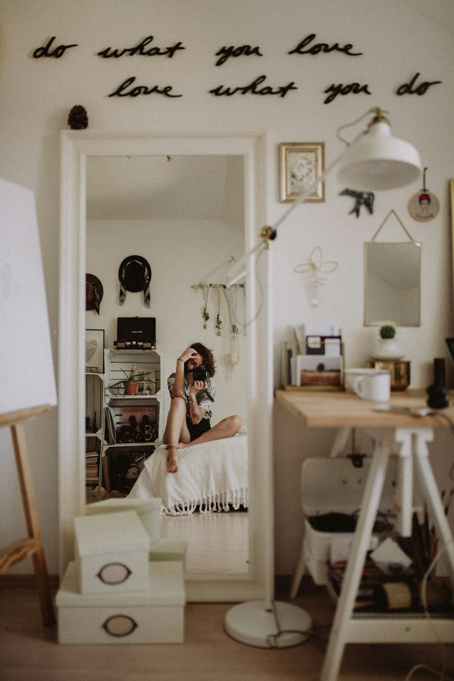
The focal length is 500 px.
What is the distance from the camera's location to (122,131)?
7.17 ft

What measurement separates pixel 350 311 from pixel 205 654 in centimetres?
147

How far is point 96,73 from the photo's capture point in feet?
7.29

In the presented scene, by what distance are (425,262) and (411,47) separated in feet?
3.13

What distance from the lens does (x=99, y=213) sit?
3.28m

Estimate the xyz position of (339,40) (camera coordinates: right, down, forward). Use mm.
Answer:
(499, -1333, 2232)

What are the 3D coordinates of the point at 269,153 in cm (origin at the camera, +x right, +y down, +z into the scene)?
(19, -82, 221)

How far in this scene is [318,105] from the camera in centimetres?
223

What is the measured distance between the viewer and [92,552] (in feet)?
5.86

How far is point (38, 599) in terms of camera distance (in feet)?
6.93

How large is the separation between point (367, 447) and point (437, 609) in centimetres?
72

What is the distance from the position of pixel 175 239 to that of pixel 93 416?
1420mm

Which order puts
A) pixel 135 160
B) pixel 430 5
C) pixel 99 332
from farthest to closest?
pixel 99 332 → pixel 135 160 → pixel 430 5

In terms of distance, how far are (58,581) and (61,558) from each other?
0.60ft

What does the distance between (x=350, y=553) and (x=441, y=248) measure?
4.48 feet

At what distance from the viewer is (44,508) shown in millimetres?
2260

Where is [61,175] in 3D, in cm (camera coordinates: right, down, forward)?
(-72, -72, 218)

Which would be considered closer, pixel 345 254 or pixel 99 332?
pixel 345 254

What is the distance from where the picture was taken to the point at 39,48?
221 centimetres

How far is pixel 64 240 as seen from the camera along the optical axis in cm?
217

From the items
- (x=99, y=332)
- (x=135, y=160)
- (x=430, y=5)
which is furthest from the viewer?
(x=99, y=332)

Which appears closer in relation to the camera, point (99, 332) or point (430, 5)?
point (430, 5)
